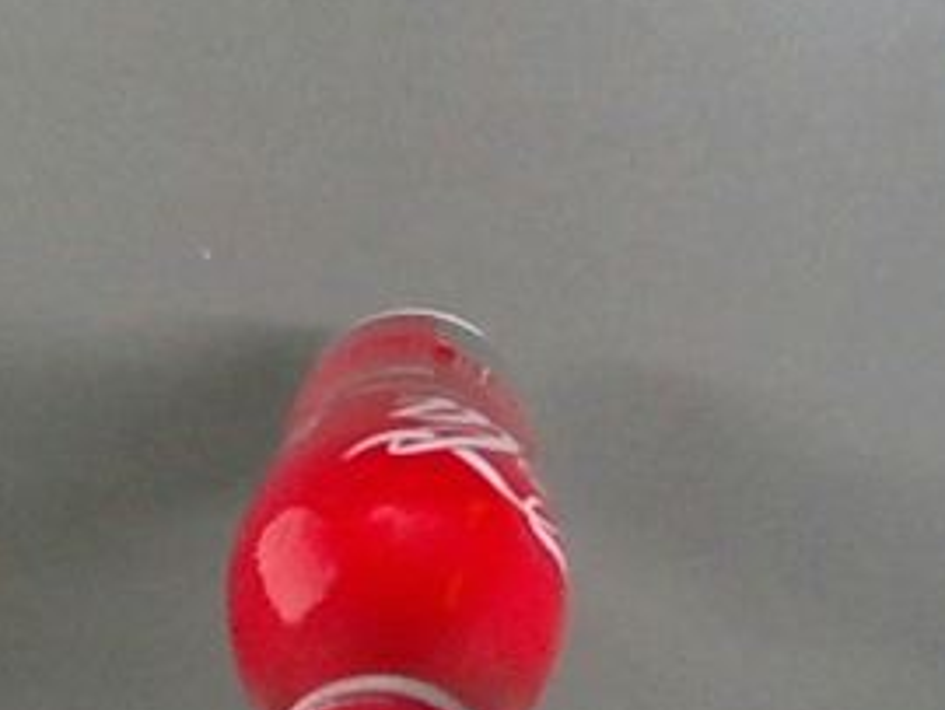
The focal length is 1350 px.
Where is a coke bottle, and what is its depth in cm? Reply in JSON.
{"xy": [400, 564], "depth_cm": 17.3}
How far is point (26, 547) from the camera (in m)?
0.41
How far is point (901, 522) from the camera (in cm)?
42.2
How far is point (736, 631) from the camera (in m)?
0.43
